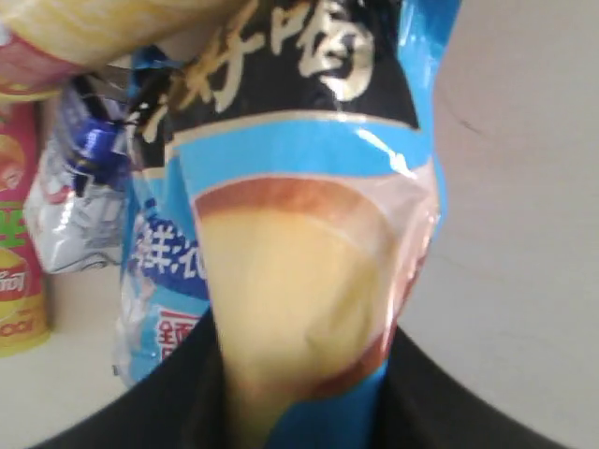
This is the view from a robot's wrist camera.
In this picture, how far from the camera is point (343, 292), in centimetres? 7.2
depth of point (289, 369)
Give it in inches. 2.8
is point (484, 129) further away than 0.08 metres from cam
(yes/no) yes
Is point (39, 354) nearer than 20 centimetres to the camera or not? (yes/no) no
